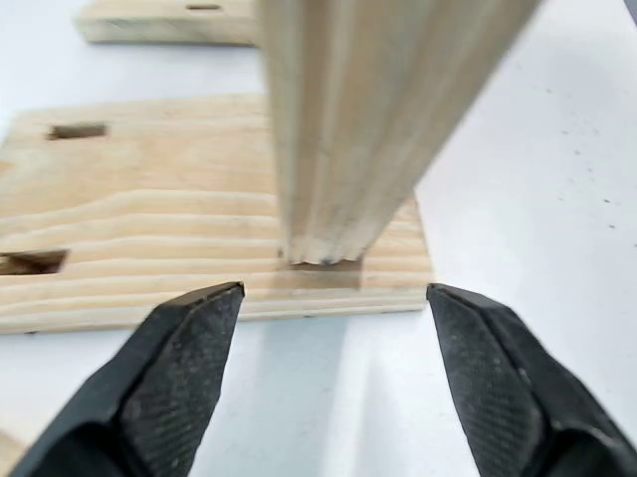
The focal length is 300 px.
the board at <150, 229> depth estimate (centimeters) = 15
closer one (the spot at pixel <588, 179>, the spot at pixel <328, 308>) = spot at pixel <328, 308>
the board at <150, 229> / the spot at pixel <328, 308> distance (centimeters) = 9
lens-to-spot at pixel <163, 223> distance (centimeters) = 15
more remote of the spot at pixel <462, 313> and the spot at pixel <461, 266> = spot at pixel <461, 266>
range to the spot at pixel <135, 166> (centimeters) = 16
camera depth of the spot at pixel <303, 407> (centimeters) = 14
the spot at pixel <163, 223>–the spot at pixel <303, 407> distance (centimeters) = 11
